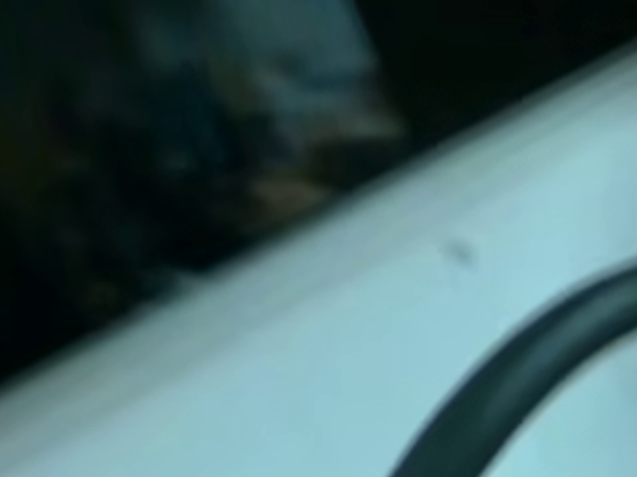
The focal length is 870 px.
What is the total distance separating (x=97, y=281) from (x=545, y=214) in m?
0.35

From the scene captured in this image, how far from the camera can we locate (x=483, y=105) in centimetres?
73.5

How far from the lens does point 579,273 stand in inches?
28.41

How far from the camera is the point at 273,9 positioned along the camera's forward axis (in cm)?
65.9

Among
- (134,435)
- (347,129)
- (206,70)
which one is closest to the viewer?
(134,435)

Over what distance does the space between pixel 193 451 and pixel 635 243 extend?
0.42 metres

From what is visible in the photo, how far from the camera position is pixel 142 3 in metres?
0.62

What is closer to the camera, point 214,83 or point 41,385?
point 41,385

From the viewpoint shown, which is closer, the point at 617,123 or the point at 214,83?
the point at 214,83

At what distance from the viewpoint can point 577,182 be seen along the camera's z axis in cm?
71.3

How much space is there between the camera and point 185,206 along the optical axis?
0.64 meters

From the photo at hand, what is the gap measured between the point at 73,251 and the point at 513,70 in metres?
0.39

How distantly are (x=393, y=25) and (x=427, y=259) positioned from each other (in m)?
0.19

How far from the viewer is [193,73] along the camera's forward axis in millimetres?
639

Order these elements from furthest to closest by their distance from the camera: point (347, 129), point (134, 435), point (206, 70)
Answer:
point (347, 129)
point (206, 70)
point (134, 435)

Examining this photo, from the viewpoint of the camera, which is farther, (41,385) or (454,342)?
(454,342)

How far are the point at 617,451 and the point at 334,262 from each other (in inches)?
13.02

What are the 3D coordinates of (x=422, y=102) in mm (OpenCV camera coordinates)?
(85, -109, 712)

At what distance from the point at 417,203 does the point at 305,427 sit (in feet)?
0.62

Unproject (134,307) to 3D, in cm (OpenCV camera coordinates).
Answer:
(-13.2, 5.1, 63.0)

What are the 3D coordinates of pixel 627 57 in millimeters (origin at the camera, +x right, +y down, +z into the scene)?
(275, -160, 770)

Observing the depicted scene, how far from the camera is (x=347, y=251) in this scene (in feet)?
2.12

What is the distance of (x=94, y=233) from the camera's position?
0.62 m
